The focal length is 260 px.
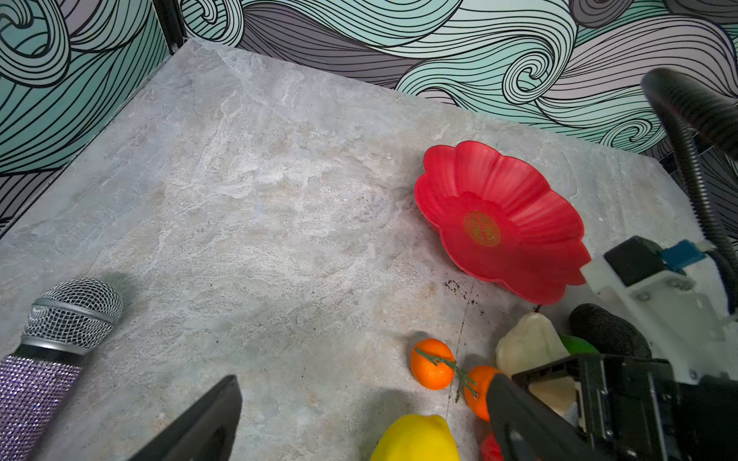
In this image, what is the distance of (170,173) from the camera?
325mm

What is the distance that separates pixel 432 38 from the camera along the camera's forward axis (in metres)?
0.51

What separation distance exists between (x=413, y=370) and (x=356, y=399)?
0.195ft

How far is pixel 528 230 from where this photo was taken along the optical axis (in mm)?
399

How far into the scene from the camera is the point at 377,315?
0.29m

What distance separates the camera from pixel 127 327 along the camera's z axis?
0.23 metres

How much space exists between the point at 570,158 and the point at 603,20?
0.23 metres

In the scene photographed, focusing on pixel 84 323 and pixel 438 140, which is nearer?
pixel 84 323

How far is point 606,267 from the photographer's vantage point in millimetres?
203

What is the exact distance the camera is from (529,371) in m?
0.22

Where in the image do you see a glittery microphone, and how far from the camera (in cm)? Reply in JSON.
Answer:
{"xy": [72, 315], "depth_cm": 18.9}

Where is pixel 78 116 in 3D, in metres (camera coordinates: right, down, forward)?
(-0.396, -0.157, 0.360)

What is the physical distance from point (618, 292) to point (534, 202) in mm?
245

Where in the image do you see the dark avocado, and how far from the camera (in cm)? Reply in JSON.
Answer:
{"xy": [606, 331], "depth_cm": 28.8}

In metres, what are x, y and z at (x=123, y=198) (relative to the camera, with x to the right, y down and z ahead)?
(-0.273, -0.042, 0.294)

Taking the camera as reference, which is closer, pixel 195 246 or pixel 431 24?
pixel 195 246

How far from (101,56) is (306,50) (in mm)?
327

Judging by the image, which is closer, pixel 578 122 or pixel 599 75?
pixel 599 75

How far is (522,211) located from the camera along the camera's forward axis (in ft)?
1.35
